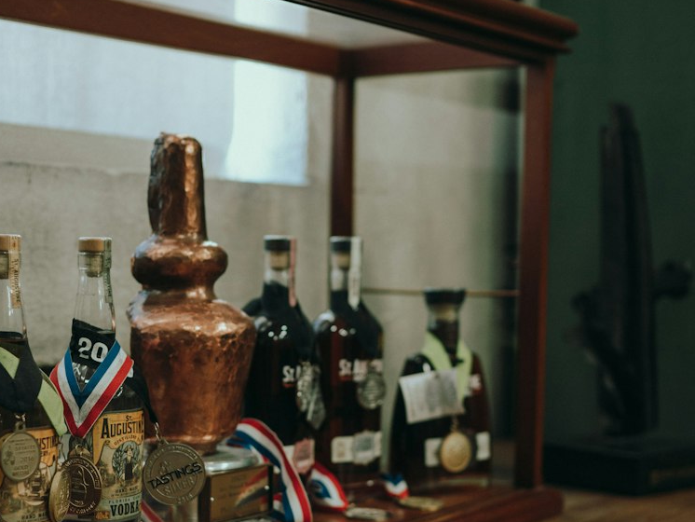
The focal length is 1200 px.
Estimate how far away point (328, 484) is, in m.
1.276
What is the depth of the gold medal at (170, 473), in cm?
107.2
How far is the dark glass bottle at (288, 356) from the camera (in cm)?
124.6
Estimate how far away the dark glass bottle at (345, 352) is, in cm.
133.5
